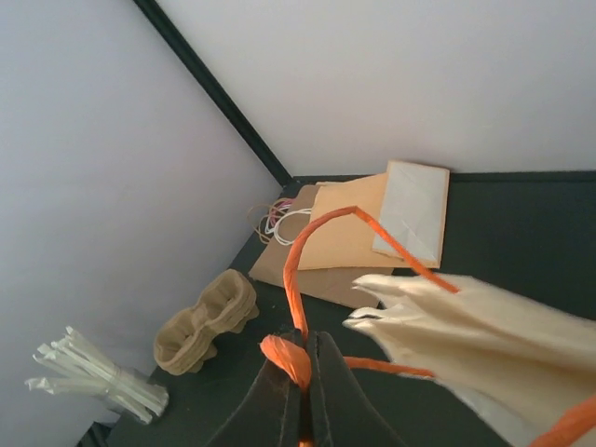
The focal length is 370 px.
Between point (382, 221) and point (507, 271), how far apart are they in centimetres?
19.3

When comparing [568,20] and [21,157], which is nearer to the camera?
[568,20]

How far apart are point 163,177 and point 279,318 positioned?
414 mm

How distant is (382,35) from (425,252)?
33.0cm

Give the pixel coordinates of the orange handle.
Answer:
(291,270)

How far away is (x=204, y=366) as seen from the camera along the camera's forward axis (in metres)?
0.691

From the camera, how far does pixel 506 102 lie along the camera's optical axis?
51.0 cm

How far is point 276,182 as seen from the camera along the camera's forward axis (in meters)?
1.035

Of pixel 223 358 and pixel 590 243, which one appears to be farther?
pixel 223 358

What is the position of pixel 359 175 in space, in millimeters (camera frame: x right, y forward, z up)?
(151, 842, 113)

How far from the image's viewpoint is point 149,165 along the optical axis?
2.609 ft

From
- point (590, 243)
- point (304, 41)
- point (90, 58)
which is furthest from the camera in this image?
point (90, 58)

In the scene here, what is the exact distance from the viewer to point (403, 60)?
54.4 cm

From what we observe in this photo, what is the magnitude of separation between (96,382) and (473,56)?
758mm

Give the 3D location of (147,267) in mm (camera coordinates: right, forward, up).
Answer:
(-327, 811, -96)

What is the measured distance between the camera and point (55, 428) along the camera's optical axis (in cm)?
71.7

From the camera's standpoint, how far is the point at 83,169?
709 millimetres

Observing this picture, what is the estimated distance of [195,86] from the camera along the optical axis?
0.850m
